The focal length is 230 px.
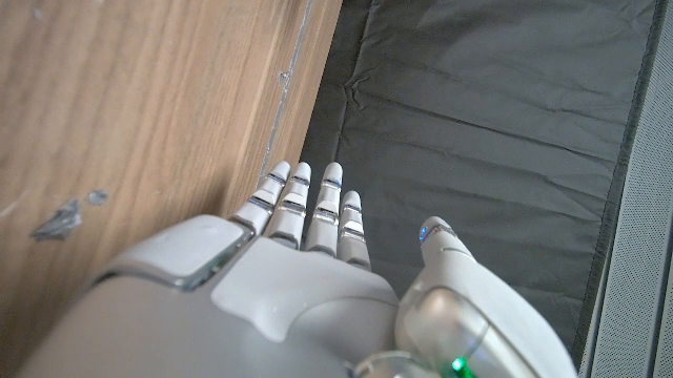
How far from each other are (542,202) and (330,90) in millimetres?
624

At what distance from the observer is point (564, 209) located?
24.61 inches

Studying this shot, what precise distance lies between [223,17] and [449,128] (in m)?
0.600

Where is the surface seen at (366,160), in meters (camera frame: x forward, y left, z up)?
(0.606, -0.067, 0.089)

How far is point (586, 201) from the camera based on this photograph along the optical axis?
2.063ft

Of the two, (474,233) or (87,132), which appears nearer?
(87,132)

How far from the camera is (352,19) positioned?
2.030ft

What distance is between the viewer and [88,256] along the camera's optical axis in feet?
0.311

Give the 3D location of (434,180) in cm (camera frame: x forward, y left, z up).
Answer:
(61.0, -24.6, 4.1)

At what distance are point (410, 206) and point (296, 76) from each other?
0.407m

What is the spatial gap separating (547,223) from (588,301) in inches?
8.82

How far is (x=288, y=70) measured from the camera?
0.961 feet

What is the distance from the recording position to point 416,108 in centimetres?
61.6

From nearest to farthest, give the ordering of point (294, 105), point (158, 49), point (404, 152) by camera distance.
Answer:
point (158, 49) < point (294, 105) < point (404, 152)

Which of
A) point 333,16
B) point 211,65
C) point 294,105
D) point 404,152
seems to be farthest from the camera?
point 404,152

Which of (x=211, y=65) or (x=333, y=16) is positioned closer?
(x=211, y=65)

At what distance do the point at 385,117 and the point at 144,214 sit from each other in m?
0.577

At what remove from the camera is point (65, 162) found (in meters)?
0.078

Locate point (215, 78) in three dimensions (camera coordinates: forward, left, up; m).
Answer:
(0.147, 0.079, 0.069)

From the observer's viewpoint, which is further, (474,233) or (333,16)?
(474,233)

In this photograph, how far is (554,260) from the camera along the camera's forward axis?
622 millimetres

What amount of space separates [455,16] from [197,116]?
746 mm

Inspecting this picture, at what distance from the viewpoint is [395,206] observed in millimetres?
603
